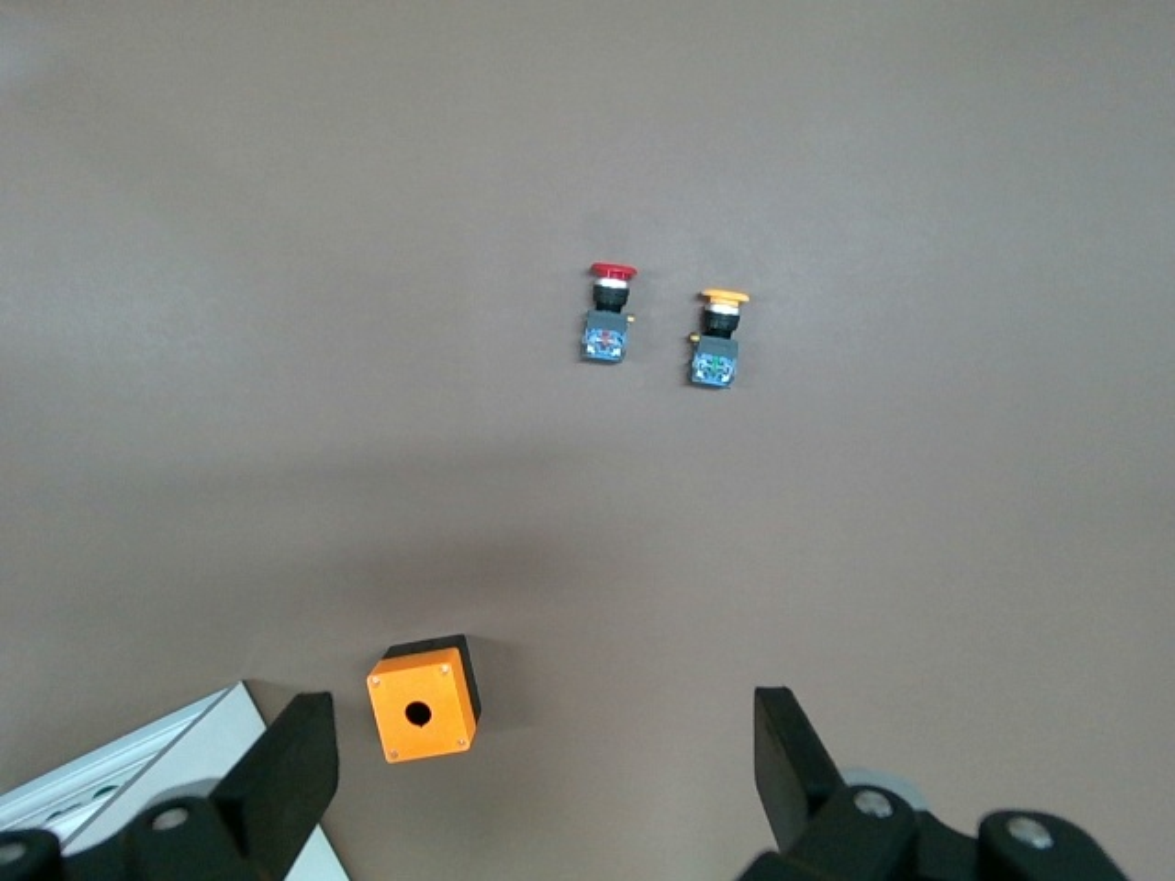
The real-world width of the orange box is close to 8.0 cm.
The straight-line distance between the orange box seen at x=421, y=698 and the red-capped button seen at x=610, y=311 is 35.2 cm.
